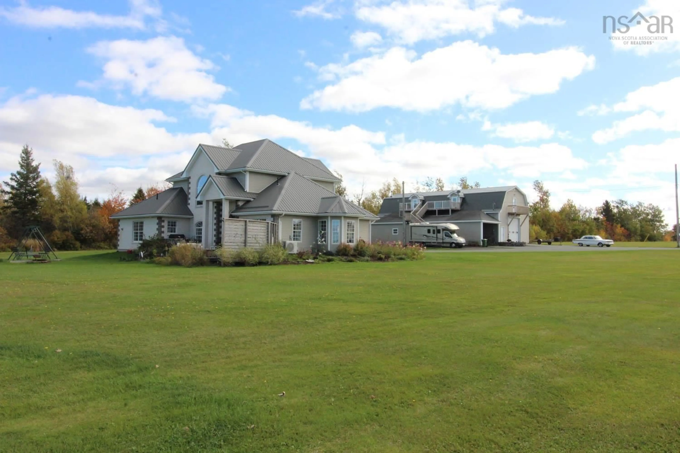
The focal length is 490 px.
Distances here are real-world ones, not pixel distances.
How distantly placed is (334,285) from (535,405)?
35.5ft

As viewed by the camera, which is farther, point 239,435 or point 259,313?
point 259,313

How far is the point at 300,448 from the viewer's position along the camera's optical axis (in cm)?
457

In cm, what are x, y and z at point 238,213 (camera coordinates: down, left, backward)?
(-86, 694, -3312)

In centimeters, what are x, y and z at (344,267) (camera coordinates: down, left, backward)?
(204, -21, -2391)

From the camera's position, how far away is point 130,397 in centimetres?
574

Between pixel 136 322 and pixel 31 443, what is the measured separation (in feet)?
16.9

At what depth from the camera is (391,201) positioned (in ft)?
214

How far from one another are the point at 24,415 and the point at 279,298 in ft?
25.7

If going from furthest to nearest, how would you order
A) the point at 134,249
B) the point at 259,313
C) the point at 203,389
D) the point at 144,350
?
the point at 134,249 > the point at 259,313 > the point at 144,350 > the point at 203,389

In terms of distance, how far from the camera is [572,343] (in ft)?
26.5

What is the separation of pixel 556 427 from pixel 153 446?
13.1 feet

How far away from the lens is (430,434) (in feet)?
15.8

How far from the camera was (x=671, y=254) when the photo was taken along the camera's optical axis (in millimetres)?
37500

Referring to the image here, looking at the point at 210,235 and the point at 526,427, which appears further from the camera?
the point at 210,235

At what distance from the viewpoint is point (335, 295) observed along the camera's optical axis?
1343 centimetres

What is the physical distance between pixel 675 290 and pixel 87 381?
51.7 feet

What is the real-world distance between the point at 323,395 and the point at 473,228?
175 ft

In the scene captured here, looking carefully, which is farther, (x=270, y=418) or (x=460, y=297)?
(x=460, y=297)

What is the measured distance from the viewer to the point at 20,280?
57.6ft

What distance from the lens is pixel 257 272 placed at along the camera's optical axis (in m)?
21.0

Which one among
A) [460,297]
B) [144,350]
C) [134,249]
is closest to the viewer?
[144,350]

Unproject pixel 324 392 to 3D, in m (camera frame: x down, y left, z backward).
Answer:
(2.00, 0.18, -5.87)
